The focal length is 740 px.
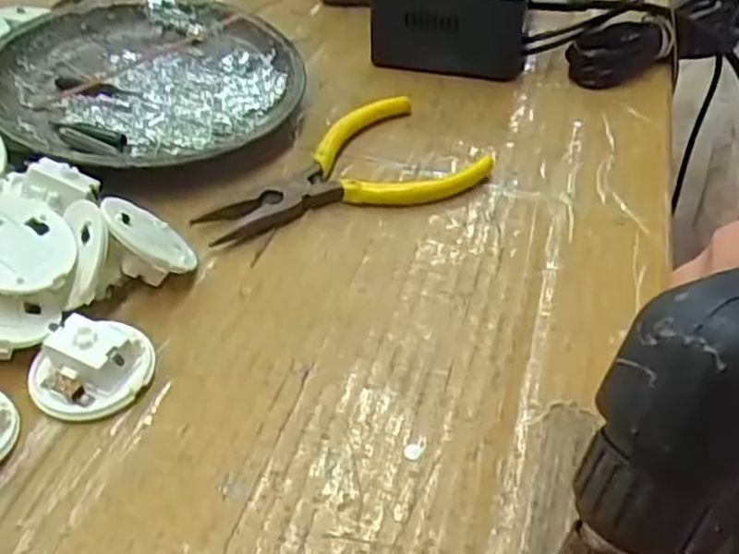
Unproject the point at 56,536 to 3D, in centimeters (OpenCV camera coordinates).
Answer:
(-8.6, 7.1, 20.3)

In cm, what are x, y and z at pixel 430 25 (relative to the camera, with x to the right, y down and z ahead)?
(3.0, -12.6, 36.9)

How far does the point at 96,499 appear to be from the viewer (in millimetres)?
211

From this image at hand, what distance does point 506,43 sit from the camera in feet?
1.24

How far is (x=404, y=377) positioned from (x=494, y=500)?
0.05 meters

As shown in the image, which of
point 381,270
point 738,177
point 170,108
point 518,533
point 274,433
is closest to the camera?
point 518,533

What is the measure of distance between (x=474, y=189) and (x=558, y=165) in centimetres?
4.4

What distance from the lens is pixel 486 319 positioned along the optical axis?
266 millimetres

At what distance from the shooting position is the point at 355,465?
222 mm

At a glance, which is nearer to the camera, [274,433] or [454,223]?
[274,433]

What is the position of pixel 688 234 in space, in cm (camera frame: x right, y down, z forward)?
(32.2, -4.2, 74.5)

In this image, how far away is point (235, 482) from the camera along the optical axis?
0.22 m

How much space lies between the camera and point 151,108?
34.8 centimetres

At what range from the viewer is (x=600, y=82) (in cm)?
37.7

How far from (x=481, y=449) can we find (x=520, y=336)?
4.9 centimetres

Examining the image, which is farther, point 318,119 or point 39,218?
point 318,119

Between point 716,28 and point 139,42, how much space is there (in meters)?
0.31

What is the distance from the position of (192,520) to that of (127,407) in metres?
0.04

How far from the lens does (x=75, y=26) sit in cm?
37.5

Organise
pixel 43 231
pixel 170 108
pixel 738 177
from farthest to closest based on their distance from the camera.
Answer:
pixel 738 177, pixel 170 108, pixel 43 231

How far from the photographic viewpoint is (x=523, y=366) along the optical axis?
25.1 centimetres

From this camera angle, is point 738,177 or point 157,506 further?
point 738,177
